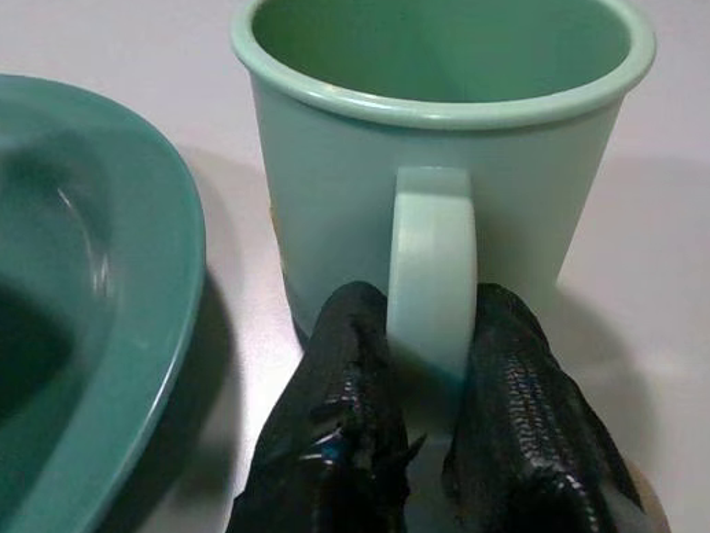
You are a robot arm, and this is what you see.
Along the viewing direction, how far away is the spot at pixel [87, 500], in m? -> 0.098 m.
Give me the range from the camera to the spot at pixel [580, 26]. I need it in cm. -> 12.3 cm.
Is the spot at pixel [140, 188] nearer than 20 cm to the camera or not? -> Yes.
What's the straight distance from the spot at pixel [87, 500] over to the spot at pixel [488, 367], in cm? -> 7.6 cm.
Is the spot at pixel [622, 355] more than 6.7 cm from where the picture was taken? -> Yes.
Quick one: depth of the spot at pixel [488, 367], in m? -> 0.068 m.
